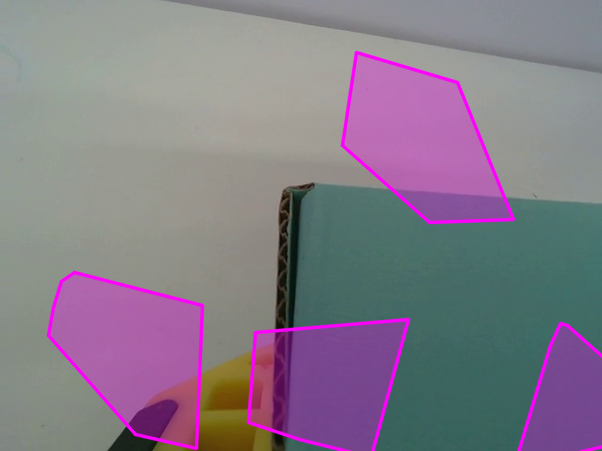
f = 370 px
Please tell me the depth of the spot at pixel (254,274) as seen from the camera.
I'd estimate 10.7 in.
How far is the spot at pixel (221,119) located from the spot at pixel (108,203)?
I'd say 5.0 in.
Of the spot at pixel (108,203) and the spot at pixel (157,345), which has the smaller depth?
Going with the spot at pixel (157,345).
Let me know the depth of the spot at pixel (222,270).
It's about 10.5 in away.
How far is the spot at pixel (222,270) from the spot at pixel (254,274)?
Around 0.9 in.
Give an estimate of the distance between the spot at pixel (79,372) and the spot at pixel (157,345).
I'd say 1.8 in.
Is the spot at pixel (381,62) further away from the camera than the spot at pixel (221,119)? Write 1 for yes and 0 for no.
1
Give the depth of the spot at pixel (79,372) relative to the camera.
It's roughly 8.5 in from the lens.
